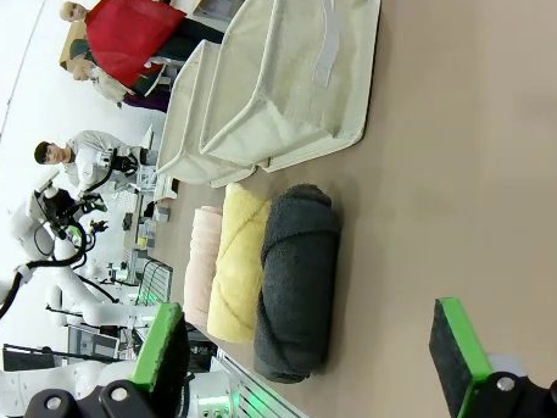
please estimate depth for the point at [101, 51]
Measure in centimeters. roughly 317.7 centimetres
What is the direct line distance between the point at [393, 363] and the grey towel at pixel [295, 279]? Measure in centimeters. roughly 13.2 centimetres
Tell me whether the point at [507, 323] is closer to the camera than the grey towel at pixel [295, 279]. Yes or no? yes
Give the depth of the point at [318, 166] relative to the camera. Measure in centimeters. roughly 57.4 centimetres
How far is the point at [507, 323] located from the point at [101, 51]? Measure in centimeters. roughly 355.3 centimetres
I want to know how far the point at [240, 414] is from the camera. Measure in centimeters. roughly 102.4 centimetres
Which has the larger distance to the camera, the point at [34, 315] or the point at [393, 363]? the point at [34, 315]
